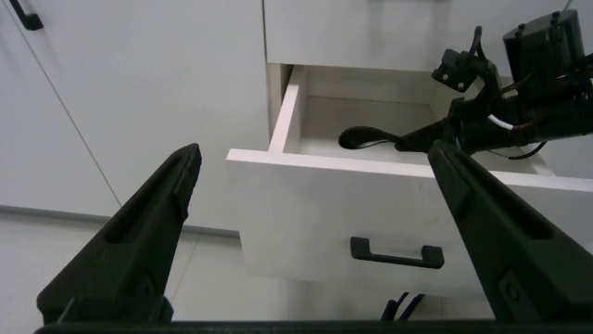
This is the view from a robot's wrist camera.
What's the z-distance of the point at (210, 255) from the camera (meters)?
Around 0.790 meters
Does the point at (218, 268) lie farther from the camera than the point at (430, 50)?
Yes
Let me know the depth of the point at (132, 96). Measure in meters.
Around 0.521 meters
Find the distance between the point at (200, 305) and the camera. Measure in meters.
Around 0.711 meters
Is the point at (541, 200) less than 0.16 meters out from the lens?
No
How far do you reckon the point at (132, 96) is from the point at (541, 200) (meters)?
Around 0.585 meters
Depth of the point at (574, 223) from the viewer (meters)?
Around 0.295 meters
